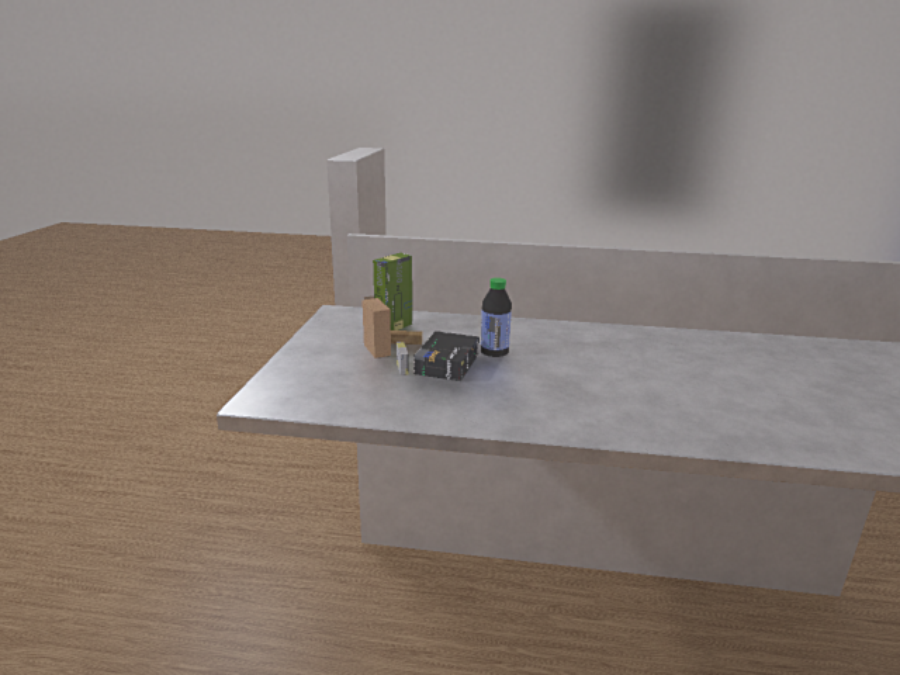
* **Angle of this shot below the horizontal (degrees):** 23
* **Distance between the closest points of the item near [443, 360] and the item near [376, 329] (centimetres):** 6.8
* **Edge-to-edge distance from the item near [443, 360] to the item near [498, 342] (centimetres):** 0.8
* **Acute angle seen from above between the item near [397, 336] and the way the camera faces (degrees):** 88
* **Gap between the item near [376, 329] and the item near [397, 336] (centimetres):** 0.9
